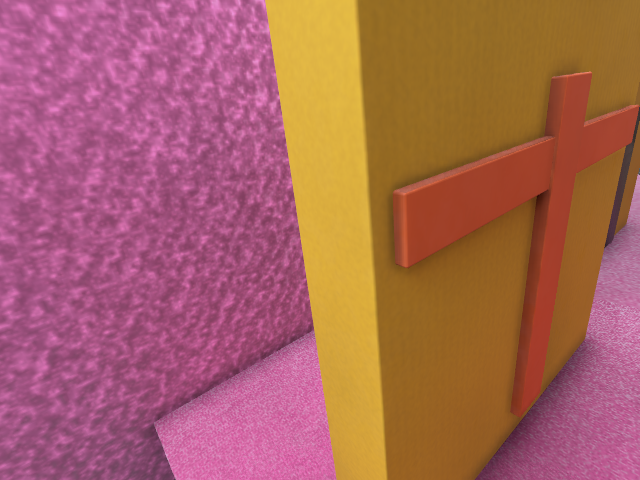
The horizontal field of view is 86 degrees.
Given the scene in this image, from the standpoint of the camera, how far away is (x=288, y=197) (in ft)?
2.055

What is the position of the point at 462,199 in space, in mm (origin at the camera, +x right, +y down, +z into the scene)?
(99, -28, 239)

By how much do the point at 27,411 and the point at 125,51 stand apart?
18.99 inches

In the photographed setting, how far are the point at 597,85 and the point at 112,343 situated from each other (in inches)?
27.16

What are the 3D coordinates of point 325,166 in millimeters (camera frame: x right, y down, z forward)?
(3, -46, 218)

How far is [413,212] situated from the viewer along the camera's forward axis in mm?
208

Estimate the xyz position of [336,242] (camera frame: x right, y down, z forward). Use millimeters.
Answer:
(11, 2, 235)

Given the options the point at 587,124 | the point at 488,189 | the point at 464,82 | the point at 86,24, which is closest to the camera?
the point at 464,82

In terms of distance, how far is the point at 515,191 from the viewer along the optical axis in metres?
0.287

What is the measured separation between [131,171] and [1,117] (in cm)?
13.5

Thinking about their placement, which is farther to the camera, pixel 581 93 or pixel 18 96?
pixel 18 96

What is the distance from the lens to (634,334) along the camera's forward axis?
2.038ft

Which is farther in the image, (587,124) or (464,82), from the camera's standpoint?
(587,124)

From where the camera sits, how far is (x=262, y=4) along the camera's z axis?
0.518 m

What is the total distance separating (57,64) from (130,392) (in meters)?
0.457

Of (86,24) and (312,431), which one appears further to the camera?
(312,431)

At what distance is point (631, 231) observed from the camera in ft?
3.267

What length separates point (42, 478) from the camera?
1.585ft

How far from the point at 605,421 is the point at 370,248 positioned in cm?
51.5

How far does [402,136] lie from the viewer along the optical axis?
201 millimetres

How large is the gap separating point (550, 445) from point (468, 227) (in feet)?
1.302

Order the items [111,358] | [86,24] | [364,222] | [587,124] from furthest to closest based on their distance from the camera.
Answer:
1. [111,358]
2. [86,24]
3. [587,124]
4. [364,222]

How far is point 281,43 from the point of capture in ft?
0.698
